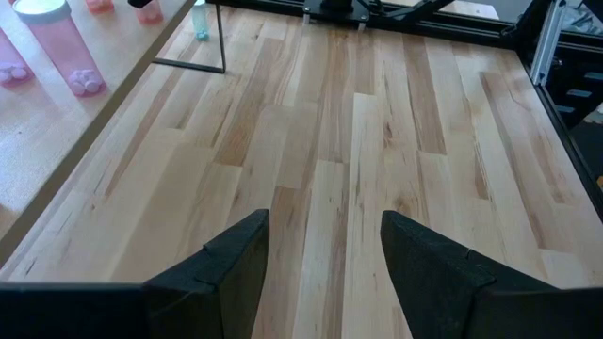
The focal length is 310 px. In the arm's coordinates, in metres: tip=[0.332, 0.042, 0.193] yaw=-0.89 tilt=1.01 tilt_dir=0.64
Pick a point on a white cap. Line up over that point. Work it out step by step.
White cap: at (34, 15)
Going straight down, the gripper lands at: (297, 335)
Gap right in the image ≈ -0.167 m
Gap up in the image ≈ 0.125 m
Image right, in the arm's axes = (cos(yaw), sin(yaw)) = (cos(-0.89), sin(-0.89)) = (0.629, -0.777)
Image up, in the arm's axes = (-sin(yaw), cos(yaw)) = (0.777, 0.629)
Move = gap right × image right + gap up × image up = -0.167 × (0.629, -0.777) + 0.125 × (0.777, 0.629) = (-0.008, 0.208) m
Goal = tip + move = (0.332, 0.042) + (-0.008, 0.208) = (0.324, 0.250) m
Length of the move = √((-0.008)² + 0.208²) = 0.208 m
Lined up already (within 0.02 m)? 0.208 ≥ 0.02, so no
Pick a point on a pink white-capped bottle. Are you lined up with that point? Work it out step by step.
Pink white-capped bottle: at (149, 14)
Going straight down, the gripper lands at: (297, 335)
Gap right in the image ≈ -0.156 m
Gap up in the image ≈ 0.242 m
Image right, in the arm's axes = (cos(yaw), sin(yaw)) = (cos(-0.89), sin(-0.89)) = (0.629, -0.777)
Image up, in the arm's axes = (-sin(yaw), cos(yaw)) = (0.777, 0.629)
Move = gap right × image right + gap up × image up = -0.156 × (0.629, -0.777) + 0.242 × (0.777, 0.629) = (0.090, 0.273) m
Goal = tip + move = (0.332, 0.042) + (0.090, 0.273) = (0.422, 0.315) m
Length of the move = √(0.090² + 0.273²) = 0.287 m
Lined up (within 0.02 m)? 0.287 ≥ 0.02, so no
